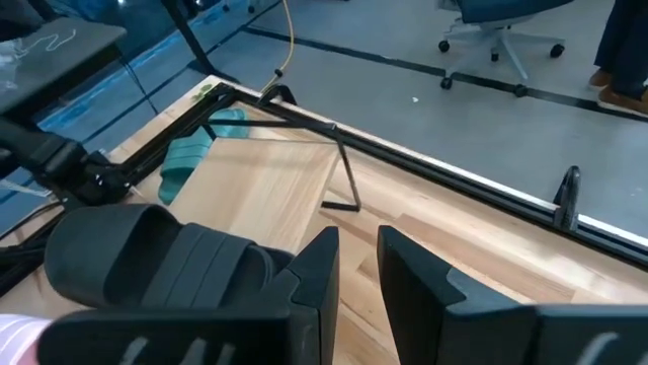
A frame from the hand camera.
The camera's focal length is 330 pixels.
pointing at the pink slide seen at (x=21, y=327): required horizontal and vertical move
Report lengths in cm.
left 24.1 cm and down 12.9 cm

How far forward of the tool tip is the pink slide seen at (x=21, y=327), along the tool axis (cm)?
9.4 cm

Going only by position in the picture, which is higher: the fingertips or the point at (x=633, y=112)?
the point at (x=633, y=112)

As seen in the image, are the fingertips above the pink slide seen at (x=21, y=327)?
yes

